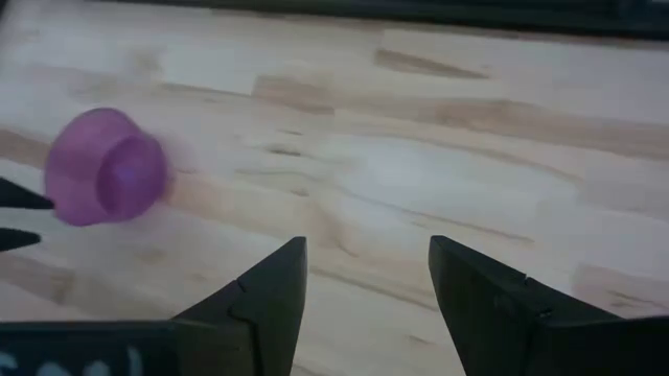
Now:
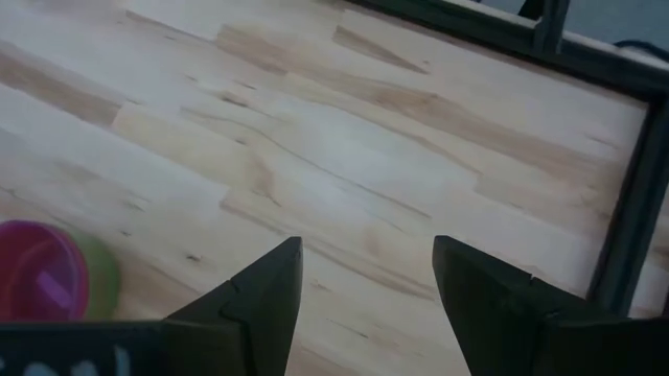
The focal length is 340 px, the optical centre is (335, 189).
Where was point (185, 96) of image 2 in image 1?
[235, 156]
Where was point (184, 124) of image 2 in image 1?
[239, 186]
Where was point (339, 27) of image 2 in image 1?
[380, 50]
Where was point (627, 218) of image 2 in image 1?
out of view
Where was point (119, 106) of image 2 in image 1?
[173, 179]
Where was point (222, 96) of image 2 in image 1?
[271, 149]
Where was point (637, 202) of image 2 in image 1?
out of view
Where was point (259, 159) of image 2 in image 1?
[323, 208]
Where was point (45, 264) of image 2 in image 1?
hidden
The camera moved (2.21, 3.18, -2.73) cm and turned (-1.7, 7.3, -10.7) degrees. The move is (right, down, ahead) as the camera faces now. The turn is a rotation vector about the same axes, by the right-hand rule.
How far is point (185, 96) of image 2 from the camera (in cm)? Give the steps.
In image 1: (235, 156)
Lens distortion: small
Corrected for the turn = (235, 156) rotated by (1.7, -7.3, 10.7) degrees = (195, 121)
Parallax in y = 121 - 96 = 25 px
Pixels from centre = 121 - 189 = -68 px
Depth = (focal length * move down - pixels from centre * move ahead) / parallax = (340 * 3.18 - (-68) * (-2.73)) / 25 = (1081.2 - 185.64) / 25 = 895.56 / 25 = 35.8 cm
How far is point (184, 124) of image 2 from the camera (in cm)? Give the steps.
In image 1: (239, 186)
Lens distortion: small
Corrected for the turn = (239, 186) rotated by (1.7, -7.3, 10.7) degrees = (194, 153)
Parallax in y = 153 - 124 = 29 px
Pixels from centre = 153 - 189 = -36 px
Depth = (focal length * move down - pixels from centre * move ahead) / parallax = (340 * 3.18 - (-36) * (-2.73)) / 29 = (1081.2 - 98.28) / 29 = 982.92 / 29 = 33.9 cm
